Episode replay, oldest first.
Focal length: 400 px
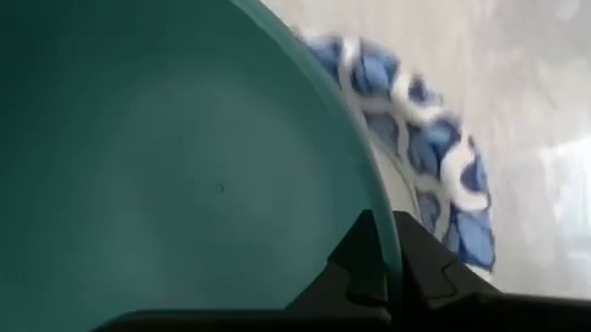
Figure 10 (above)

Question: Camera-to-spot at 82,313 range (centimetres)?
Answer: 14.0

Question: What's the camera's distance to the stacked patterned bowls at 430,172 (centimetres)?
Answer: 15.2

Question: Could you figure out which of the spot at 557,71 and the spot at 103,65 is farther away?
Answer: spot at 557,71

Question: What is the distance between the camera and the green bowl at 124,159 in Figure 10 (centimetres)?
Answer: 13.4

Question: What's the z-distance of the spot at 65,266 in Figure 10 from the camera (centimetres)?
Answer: 14.0

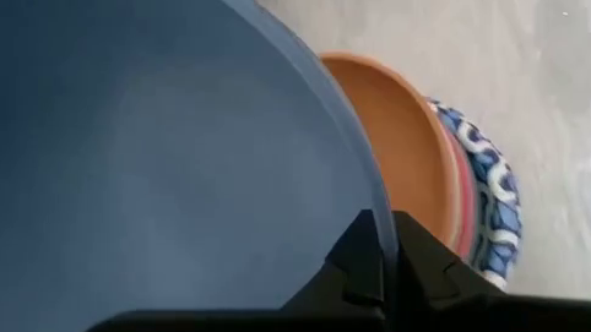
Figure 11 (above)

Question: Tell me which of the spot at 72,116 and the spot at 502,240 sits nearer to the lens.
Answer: spot at 72,116

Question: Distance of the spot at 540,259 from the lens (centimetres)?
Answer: 27.3

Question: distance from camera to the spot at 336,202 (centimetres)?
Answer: 10.9

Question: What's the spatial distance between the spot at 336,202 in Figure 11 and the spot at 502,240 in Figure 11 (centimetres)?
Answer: 15.1

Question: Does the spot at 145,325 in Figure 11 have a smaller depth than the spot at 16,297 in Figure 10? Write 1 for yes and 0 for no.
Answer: 1

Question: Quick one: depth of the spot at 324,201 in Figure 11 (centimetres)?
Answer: 11.1

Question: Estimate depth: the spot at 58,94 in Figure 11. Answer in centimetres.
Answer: 13.0

